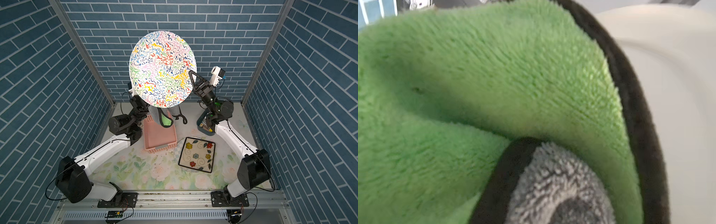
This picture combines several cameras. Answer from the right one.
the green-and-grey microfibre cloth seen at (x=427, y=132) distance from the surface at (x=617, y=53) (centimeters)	5.1
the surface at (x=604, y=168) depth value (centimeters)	6.0
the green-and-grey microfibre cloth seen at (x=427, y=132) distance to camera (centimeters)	6.3
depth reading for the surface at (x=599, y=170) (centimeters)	6.1
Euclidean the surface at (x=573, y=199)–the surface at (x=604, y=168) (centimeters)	1.1
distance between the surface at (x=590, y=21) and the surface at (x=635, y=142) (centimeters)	3.2
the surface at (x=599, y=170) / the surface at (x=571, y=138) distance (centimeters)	1.1
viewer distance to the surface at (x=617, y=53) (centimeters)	5.9
